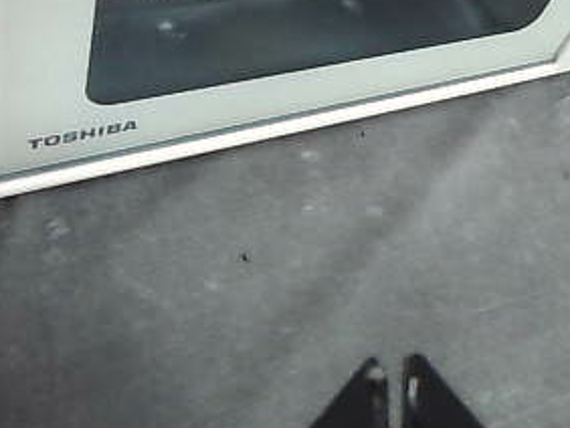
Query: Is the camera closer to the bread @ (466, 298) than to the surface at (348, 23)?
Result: Not in frame.
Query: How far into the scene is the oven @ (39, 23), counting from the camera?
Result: 12.0 in.
